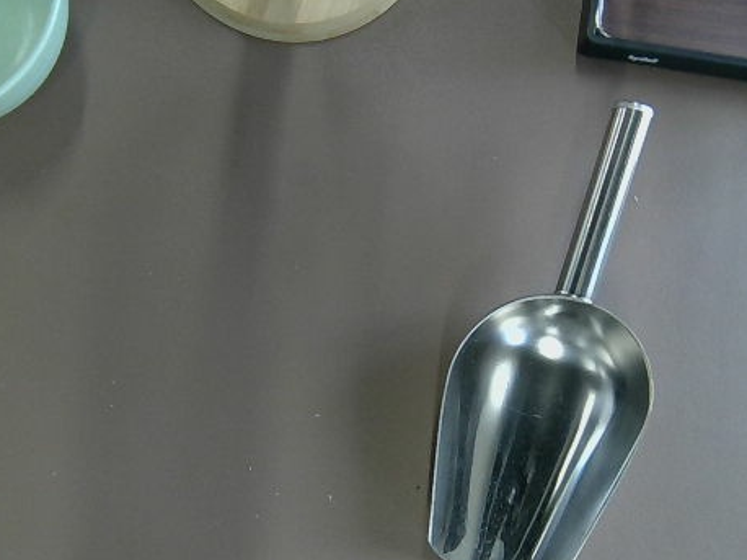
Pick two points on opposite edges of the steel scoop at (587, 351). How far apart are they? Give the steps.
True size ≈ 8.0 cm
Endpoints: (494, 311), (651, 379)
Size in pixels = √((651 − 494)² + (379 − 311)²) = 171 px
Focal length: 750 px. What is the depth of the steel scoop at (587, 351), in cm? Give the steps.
Depth = focal length × true size ÷ size in pixels = 750 × 8.0 ÷ 171 = 35.1 cm
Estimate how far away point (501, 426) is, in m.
0.373
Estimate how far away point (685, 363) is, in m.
0.398
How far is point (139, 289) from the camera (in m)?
0.391
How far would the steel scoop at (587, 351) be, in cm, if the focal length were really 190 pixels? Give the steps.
Depth = focal length × true size ÷ size in pixels = 190 × 8.0 ÷ 171 = 8.9 cm
